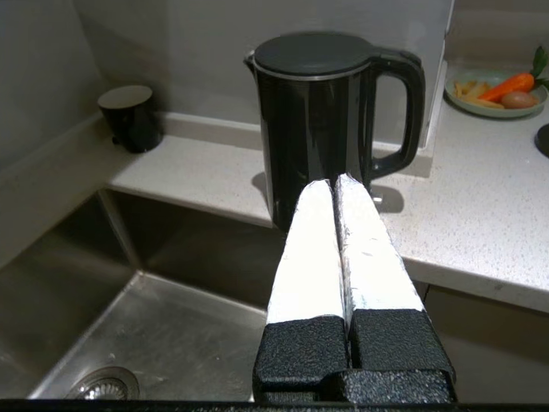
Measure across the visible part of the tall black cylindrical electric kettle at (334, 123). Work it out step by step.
True span ~ 18.3 cm
Edges: (262, 136), (423, 109)
Span in pixels = sqrt((423 - 262)**2 + (136 - 109)**2) = 163 px
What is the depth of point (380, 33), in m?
0.484
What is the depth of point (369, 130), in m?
0.440
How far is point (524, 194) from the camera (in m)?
0.551
